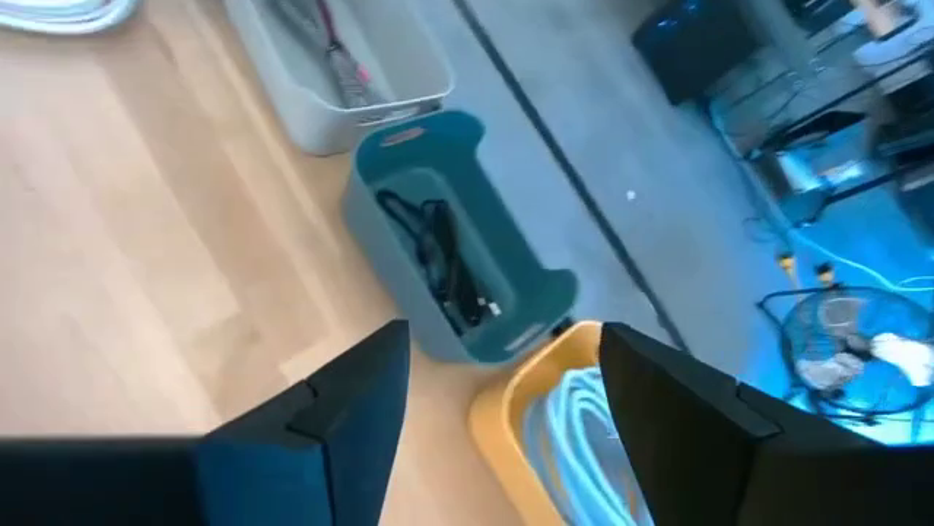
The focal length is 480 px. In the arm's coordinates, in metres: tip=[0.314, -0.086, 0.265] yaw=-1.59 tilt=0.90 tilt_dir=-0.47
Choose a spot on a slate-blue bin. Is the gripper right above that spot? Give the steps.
Slate-blue bin: at (454, 263)
Spot straight below the gripper: (287, 428)
Offset right in the picture: about 0.122 m
Offset up in the picture: about 0.148 m
Picture right, in the arm's axes = (cos(yaw), sin(yaw)) = (cos(-1.59), sin(-1.59)) = (-0.019, -1.000)
Picture up, in the arm's axes = (-sin(yaw), cos(yaw)) = (1.000, -0.019)
Move = offset right * picture right + offset up * picture up = 0.122 * (-0.019, -1.000) + 0.148 * (1.000, -0.019) = (0.146, -0.125) m
Goal = tip + move = (0.314, -0.086) + (0.146, -0.125) = (0.460, -0.211) m
Length of the move = sqrt(0.146^2 + (-0.125)^2) = 0.192 m
Lined up (within 0.02 m)? 0.192 >= 0.02, so no
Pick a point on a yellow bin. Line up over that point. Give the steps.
Yellow bin: at (547, 402)
Spot straight below the gripper: (287, 428)
Offset right in the picture: about 0.167 m
Offset up in the picture: about 0.021 m
Picture right, in the arm's axes = (cos(yaw), sin(yaw)) = (cos(-1.59), sin(-1.59)) = (-0.019, -1.000)
Picture up, in the arm's axes = (-sin(yaw), cos(yaw)) = (1.000, -0.019)
Move = offset right * picture right + offset up * picture up = 0.167 * (-0.019, -1.000) + 0.021 * (1.000, -0.019) = (0.018, -0.167) m
Goal = tip + move = (0.314, -0.086) + (0.018, -0.167) = (0.332, -0.253) m
Length of the move = sqrt(0.018^2 + (-0.167)^2) = 0.168 m
Lined up already (within 0.02 m)? 0.168 >= 0.02, so no
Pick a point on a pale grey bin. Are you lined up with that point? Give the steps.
Pale grey bin: at (358, 66)
Spot straight below the gripper: (287, 428)
Offset right in the picture: about 0.011 m
Offset up in the picture: about 0.330 m
Picture right, in the arm's axes = (cos(yaw), sin(yaw)) = (cos(-1.59), sin(-1.59)) = (-0.019, -1.000)
Picture up, in the arm's axes = (-sin(yaw), cos(yaw)) = (1.000, -0.019)
Move = offset right * picture right + offset up * picture up = 0.011 * (-0.019, -1.000) + 0.330 * (1.000, -0.019) = (0.330, -0.017) m
Goal = tip + move = (0.314, -0.086) + (0.330, -0.017) = (0.644, -0.103) m
Length of the move = sqrt(0.330^2 + (-0.017)^2) = 0.330 m
Lined up (within 0.02 m)? 0.330 >= 0.02, so no
